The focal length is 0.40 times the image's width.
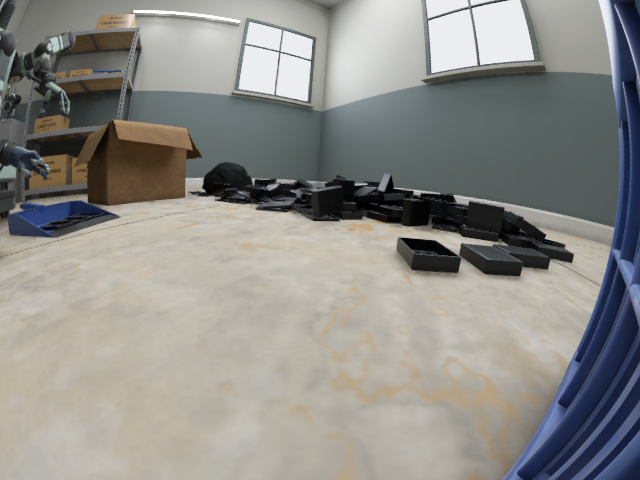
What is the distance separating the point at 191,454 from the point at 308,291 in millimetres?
164

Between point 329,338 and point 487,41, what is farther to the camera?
point 487,41

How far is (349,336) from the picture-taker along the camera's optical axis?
153 mm

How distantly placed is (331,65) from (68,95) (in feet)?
9.850

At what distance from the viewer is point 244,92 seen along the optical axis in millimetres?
2292

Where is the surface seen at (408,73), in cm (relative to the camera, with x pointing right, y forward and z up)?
(76.9, 180.3, 144.6)

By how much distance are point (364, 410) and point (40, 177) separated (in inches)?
103.69

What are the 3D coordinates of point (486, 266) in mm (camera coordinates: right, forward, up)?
(213, 278, -34)

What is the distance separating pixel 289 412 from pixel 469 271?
289 millimetres

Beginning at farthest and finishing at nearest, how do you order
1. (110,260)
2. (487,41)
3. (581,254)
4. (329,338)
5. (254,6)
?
1. (254,6)
2. (487,41)
3. (581,254)
4. (110,260)
5. (329,338)

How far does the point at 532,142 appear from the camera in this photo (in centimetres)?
110.3

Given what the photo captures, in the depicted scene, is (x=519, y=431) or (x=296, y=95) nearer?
(x=519, y=431)

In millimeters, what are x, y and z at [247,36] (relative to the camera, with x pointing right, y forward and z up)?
(-813, 2151, 2283)

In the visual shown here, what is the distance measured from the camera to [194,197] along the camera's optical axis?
1.149m

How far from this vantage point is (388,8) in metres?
1.787

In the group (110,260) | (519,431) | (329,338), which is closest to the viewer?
(519,431)

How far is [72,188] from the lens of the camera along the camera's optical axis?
1.344 m

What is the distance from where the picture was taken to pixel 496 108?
4.131ft

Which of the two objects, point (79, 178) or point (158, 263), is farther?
point (79, 178)

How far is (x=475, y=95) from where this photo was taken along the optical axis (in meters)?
1.365

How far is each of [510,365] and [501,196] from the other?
5.444ft

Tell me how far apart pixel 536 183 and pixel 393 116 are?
4.405ft

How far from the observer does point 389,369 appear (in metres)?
0.121
